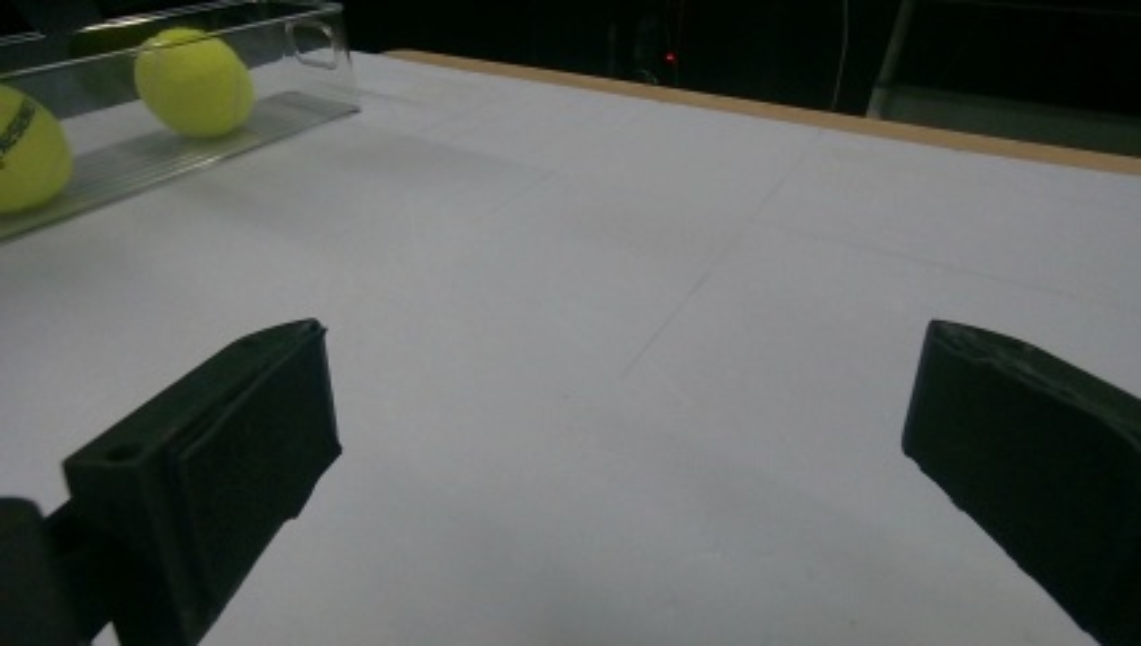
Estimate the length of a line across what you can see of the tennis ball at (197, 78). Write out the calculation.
Physical size ≈ 5.7 cm
Edges: (158, 118), (227, 49)
Size in pixels = √((227 − 158)² + (118 − 49)²) = 98 px
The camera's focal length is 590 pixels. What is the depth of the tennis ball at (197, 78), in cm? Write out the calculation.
Depth = focal length × physical size / size in pixels = 590 × 5.7 / 98 = 34.3 cm
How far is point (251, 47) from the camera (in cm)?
35.8
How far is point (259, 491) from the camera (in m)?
0.071
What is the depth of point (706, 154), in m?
0.358
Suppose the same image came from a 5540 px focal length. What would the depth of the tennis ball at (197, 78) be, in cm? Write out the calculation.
Depth = focal length × physical size / size in pixels = 5540 × 5.7 / 98 = 322.2 cm
